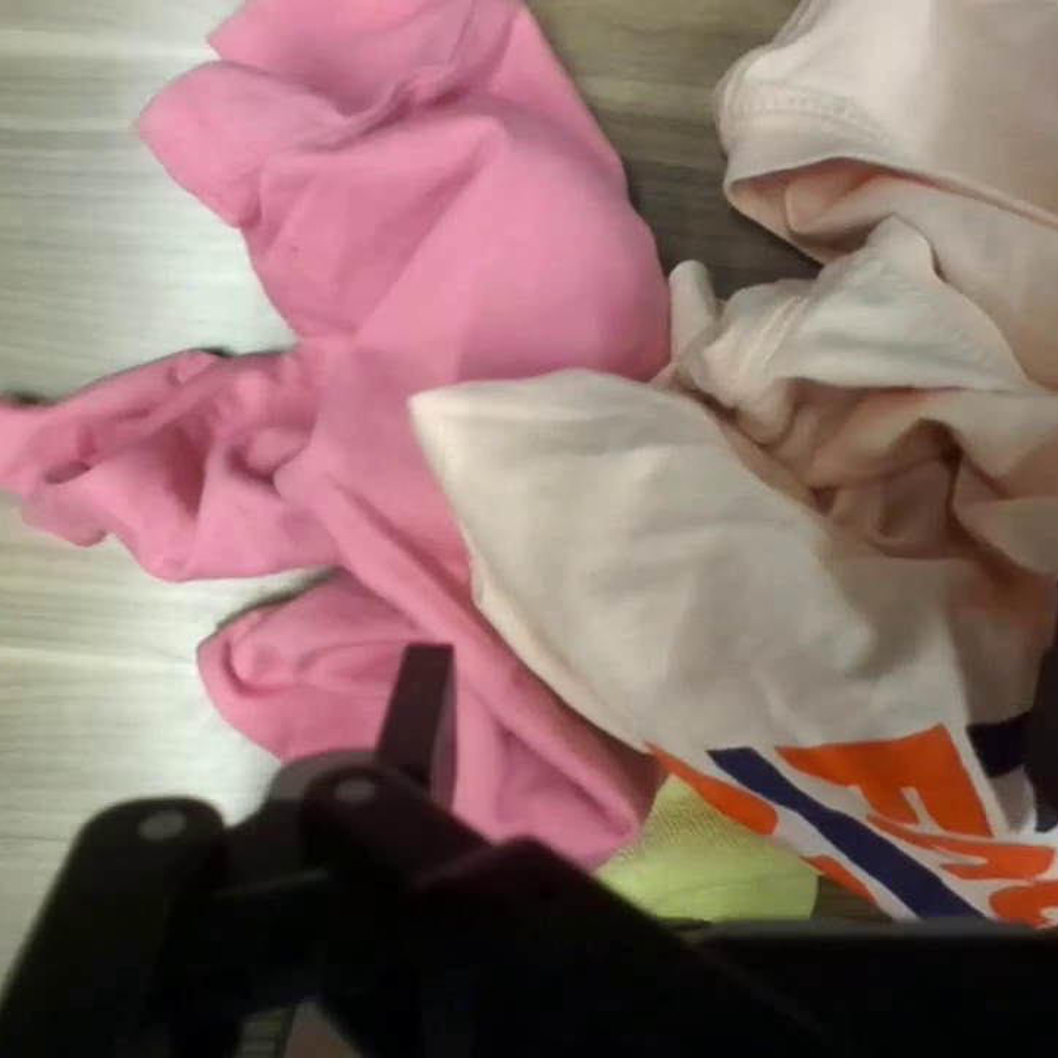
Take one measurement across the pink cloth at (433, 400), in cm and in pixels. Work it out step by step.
Real size ~ 19.5 cm
Endpoints: (233, 725), (599, 132)
Size in pixels = sqrt((599 - 233)**2 + (725 - 132)**2) = 697 px
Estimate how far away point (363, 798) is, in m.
0.113
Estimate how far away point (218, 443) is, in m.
0.280
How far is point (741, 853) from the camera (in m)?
0.325
